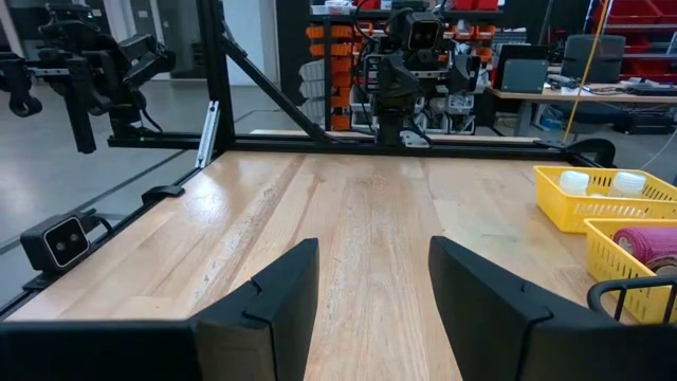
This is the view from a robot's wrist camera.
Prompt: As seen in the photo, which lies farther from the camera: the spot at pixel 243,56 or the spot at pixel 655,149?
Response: The farther one is the spot at pixel 655,149.

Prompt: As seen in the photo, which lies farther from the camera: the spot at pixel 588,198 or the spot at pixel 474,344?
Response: The farther one is the spot at pixel 588,198.

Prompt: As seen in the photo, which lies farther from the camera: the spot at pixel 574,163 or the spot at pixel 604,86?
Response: The farther one is the spot at pixel 604,86.

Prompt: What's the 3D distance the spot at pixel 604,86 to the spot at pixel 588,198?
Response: 2.465 m

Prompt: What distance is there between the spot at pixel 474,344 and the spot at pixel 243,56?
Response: 0.714 m or so.

